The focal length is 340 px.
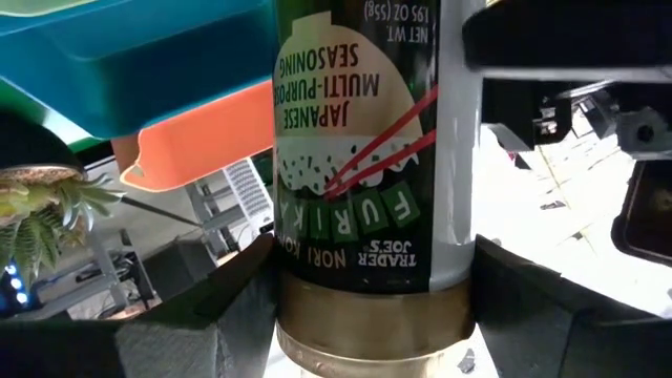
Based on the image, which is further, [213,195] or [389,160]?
[213,195]

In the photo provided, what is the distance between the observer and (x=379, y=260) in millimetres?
80

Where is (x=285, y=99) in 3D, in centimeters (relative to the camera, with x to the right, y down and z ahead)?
(-1.4, -2.3, 8.7)

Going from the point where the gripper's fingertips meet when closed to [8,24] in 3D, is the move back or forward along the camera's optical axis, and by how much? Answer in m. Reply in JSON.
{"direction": "forward", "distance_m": 0.050}

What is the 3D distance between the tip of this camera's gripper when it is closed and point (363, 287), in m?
0.030

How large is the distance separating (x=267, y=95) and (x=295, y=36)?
0.363m

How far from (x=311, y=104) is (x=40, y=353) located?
2.51 inches

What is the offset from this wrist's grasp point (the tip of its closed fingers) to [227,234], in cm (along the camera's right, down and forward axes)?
(-89.5, 32.2, 254.6)

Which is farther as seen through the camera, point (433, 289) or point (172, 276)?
point (172, 276)

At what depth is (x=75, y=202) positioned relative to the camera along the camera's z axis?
300mm

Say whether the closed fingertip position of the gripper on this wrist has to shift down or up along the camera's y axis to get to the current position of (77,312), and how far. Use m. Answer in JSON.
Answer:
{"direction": "down", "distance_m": 1.022}

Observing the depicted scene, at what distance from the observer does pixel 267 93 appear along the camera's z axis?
0.426 metres

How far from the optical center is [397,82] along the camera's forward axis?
0.076 meters

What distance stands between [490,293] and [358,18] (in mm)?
73

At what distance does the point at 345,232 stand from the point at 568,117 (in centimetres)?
15.7

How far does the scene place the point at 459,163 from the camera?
0.273 ft

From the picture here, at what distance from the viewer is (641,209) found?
0.462 ft

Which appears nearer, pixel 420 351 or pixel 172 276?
pixel 420 351

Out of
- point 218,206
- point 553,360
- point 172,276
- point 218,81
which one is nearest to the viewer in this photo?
point 553,360

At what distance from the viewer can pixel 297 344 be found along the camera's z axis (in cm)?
8.8

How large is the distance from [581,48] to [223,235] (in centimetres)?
274.6

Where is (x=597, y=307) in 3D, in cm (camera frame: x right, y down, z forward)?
(4.7, 2.1, 6.2)

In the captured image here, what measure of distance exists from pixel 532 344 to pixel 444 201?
35 millimetres

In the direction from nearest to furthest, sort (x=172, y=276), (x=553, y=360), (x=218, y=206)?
(x=553, y=360), (x=218, y=206), (x=172, y=276)

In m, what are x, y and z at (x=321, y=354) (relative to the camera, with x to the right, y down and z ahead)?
(-0.005, 0.040, 0.083)

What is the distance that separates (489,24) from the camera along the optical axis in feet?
0.247

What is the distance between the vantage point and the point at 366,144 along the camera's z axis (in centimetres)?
7.8
